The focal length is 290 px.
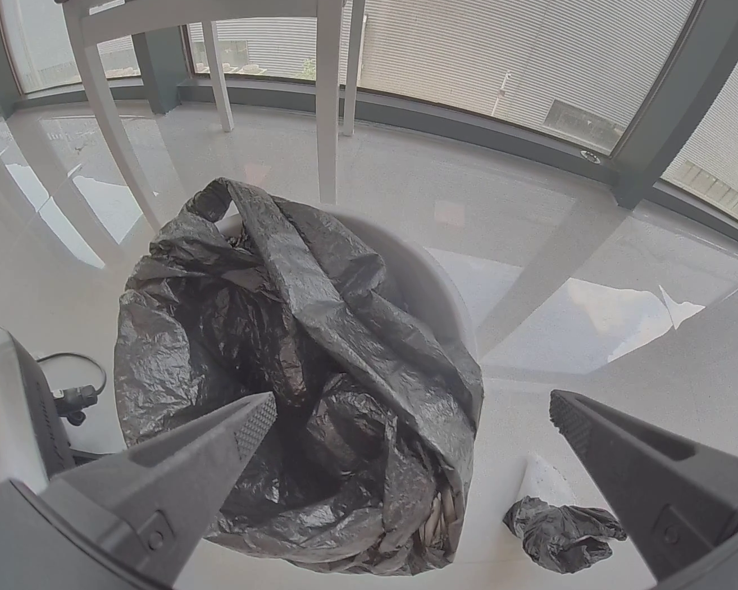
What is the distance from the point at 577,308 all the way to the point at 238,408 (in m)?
0.57

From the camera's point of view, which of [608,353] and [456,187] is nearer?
[608,353]

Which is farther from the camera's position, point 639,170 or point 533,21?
point 639,170

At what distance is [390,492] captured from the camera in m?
0.13

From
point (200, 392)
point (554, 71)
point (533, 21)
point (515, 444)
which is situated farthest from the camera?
point (554, 71)

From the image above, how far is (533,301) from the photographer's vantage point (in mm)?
469

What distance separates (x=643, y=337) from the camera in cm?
43.6

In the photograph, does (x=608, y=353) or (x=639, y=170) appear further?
(x=639, y=170)

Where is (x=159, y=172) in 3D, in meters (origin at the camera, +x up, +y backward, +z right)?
(0.277, -0.595, -0.523)

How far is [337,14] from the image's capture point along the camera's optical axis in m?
0.20

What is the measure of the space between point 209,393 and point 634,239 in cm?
93.2

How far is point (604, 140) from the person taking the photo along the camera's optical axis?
64.2 cm

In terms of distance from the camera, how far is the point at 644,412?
36.3 centimetres

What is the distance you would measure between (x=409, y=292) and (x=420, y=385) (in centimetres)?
6.5

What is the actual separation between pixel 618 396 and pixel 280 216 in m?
0.57

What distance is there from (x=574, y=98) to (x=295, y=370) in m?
0.94

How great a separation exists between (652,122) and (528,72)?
0.39m

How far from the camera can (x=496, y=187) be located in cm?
62.6

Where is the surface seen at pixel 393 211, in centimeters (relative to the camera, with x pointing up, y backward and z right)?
(16.5, -56.0, 4.7)

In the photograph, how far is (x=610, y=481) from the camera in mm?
55

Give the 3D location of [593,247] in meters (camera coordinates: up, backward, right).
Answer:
(0.097, -0.548, 0.519)

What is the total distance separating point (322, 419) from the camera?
193mm

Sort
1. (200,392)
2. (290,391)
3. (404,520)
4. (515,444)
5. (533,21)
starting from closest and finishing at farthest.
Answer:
(404,520)
(200,392)
(290,391)
(515,444)
(533,21)
